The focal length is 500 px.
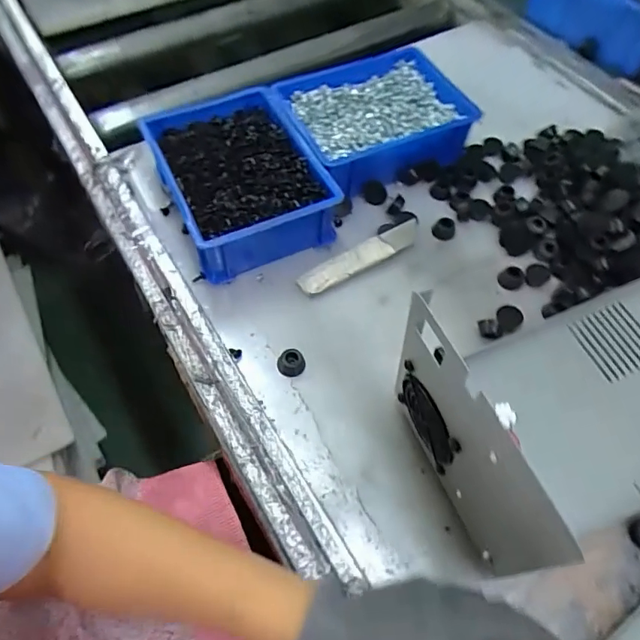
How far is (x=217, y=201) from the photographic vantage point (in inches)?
18.82

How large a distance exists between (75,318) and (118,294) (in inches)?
5.85

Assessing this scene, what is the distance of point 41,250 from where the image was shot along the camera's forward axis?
1.30m

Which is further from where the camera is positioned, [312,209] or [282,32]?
[282,32]

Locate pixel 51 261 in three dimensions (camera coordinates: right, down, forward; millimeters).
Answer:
(-713, -157, 1322)

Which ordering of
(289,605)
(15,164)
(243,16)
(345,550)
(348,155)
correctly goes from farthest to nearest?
1. (15,164)
2. (243,16)
3. (348,155)
4. (345,550)
5. (289,605)

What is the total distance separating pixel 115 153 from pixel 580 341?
1.712ft

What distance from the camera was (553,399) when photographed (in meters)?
0.41

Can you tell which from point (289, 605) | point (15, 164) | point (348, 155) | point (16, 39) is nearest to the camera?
point (289, 605)

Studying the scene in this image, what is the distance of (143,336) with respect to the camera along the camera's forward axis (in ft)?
4.72

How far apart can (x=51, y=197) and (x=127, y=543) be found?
38.79 inches

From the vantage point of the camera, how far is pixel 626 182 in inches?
20.90

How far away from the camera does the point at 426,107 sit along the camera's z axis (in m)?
0.58

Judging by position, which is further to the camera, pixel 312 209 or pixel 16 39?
pixel 16 39

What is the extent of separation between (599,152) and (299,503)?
0.52m

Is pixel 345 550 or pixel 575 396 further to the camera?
pixel 575 396

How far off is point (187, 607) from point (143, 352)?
47.87 inches

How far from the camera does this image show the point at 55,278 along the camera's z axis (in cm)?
134.8

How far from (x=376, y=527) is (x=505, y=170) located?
1.385ft

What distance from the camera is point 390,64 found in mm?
598

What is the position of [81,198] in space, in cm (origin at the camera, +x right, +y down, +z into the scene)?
(-51.6, -26.2, 107.8)

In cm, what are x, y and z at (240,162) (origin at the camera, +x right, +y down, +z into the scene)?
(-8.1, -16.0, 50.7)

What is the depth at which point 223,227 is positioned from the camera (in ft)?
1.49
